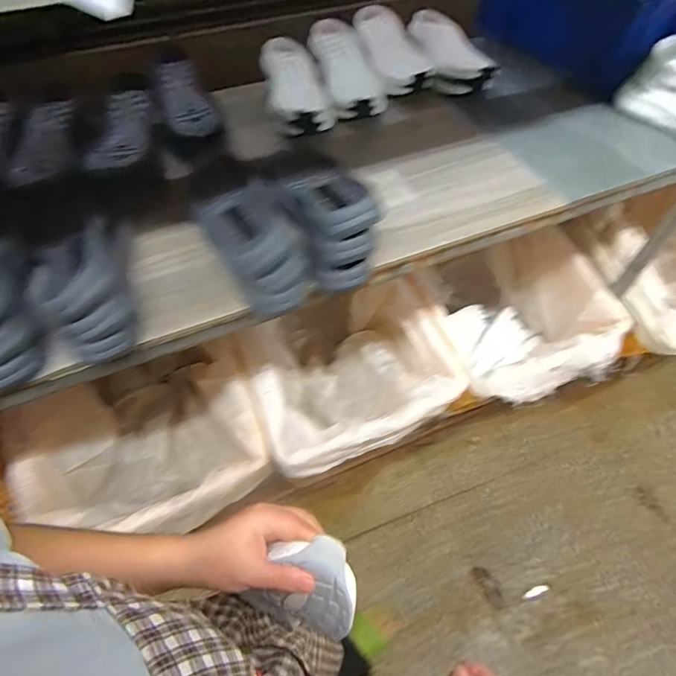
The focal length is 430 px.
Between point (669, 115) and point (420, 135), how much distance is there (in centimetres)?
46.3

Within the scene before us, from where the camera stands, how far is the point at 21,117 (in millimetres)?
815

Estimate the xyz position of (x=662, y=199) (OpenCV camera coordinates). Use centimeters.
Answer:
(86.5, -36.8, 115.6)

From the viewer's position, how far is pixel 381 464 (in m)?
1.42

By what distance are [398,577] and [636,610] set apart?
0.64 m

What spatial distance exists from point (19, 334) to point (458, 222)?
61.5cm

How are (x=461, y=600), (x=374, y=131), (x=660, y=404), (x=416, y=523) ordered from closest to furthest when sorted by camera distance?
(x=374, y=131) → (x=461, y=600) → (x=416, y=523) → (x=660, y=404)

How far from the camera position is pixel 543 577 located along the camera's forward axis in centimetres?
122.3

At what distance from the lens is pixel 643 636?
114.0 cm

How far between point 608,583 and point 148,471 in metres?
1.32

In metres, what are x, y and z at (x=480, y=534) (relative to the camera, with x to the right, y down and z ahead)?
(0.427, 0.589, 1.299)

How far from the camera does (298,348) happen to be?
147.8 cm

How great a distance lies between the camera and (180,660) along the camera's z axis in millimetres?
229

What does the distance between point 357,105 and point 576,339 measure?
0.75m

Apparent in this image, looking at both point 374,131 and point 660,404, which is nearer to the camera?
point 374,131

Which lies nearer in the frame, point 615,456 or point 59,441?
point 59,441

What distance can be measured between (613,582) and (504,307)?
84.7 cm

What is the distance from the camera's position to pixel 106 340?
0.52 meters

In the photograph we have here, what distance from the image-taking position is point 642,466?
4.622 feet

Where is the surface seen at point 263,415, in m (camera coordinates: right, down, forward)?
(-0.161, 0.166, 0.936)

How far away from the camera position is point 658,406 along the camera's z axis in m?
1.54

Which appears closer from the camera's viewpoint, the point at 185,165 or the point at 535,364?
the point at 185,165

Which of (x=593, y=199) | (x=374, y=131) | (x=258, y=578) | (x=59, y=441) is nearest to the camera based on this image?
(x=258, y=578)
